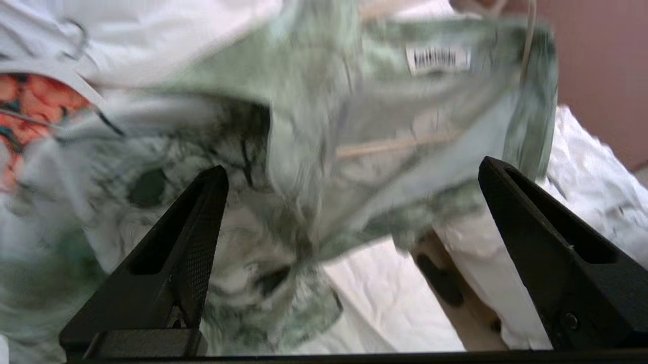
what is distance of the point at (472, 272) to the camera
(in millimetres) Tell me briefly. I'd estimate 1177 mm.
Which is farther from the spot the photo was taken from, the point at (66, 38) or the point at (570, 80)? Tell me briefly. The point at (570, 80), it's more distant.
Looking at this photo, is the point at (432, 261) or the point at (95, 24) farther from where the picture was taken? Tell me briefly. It's the point at (432, 261).
